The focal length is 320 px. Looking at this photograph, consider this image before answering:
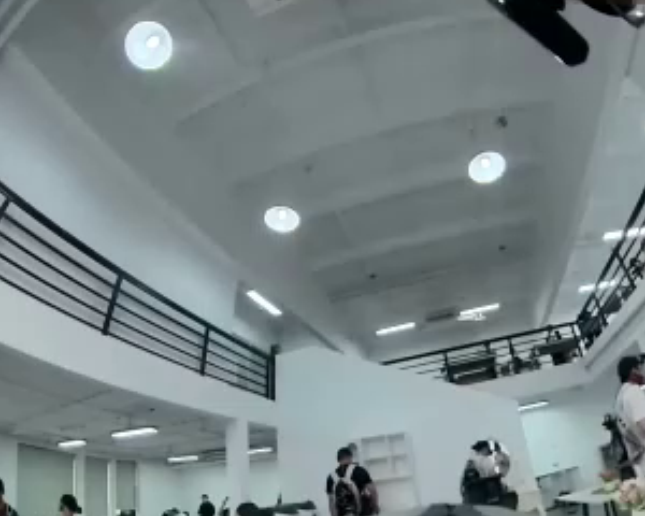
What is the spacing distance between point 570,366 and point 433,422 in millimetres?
3226

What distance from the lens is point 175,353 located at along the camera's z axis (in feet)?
14.849

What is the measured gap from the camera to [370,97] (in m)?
4.846

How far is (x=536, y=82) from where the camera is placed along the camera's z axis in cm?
412.4

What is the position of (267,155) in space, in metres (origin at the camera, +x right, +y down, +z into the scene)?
(-0.928, -1.663, 5.738)

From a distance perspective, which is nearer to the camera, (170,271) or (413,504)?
(413,504)

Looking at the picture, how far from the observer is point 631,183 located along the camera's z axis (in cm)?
448.7

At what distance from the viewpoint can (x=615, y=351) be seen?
3.348 metres

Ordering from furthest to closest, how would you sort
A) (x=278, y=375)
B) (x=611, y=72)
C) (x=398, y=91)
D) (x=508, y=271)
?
(x=508, y=271)
(x=278, y=375)
(x=398, y=91)
(x=611, y=72)

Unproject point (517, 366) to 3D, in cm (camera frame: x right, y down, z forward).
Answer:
(392.2, 215.9, 558.0)

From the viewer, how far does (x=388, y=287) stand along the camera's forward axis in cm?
837.7

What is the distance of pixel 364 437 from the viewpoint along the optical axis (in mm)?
4355

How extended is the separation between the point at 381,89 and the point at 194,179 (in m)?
3.200

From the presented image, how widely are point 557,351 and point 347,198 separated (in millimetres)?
5286

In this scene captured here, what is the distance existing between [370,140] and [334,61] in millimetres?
1391

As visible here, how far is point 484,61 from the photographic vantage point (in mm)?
4113

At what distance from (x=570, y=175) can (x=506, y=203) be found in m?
1.558

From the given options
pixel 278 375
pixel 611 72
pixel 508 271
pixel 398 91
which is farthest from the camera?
pixel 508 271

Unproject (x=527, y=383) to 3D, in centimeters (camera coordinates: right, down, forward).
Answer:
(374.7, 228.4, 489.2)

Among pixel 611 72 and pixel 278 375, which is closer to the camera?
pixel 611 72

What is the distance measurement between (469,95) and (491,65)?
554mm

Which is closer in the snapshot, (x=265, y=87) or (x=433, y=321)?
(x=265, y=87)

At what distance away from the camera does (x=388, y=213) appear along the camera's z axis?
6.640 m
